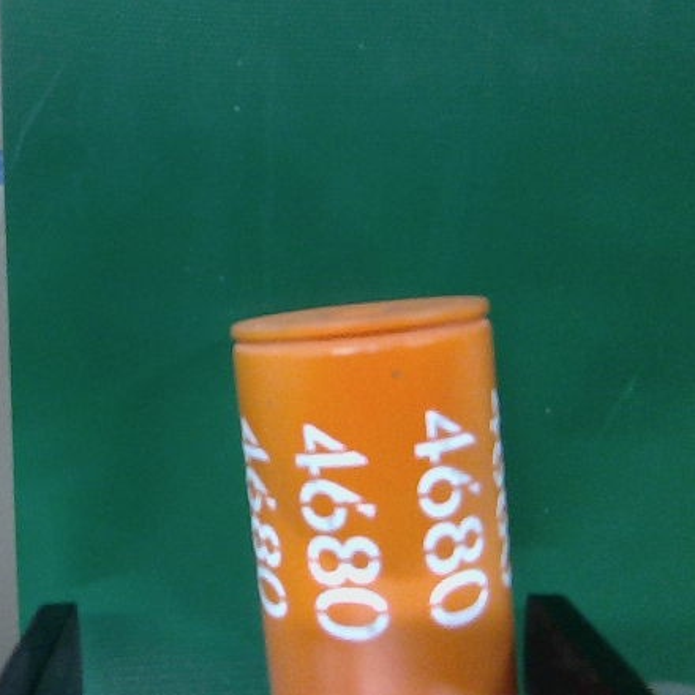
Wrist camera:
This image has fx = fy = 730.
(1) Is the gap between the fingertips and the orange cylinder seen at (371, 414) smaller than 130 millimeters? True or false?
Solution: True
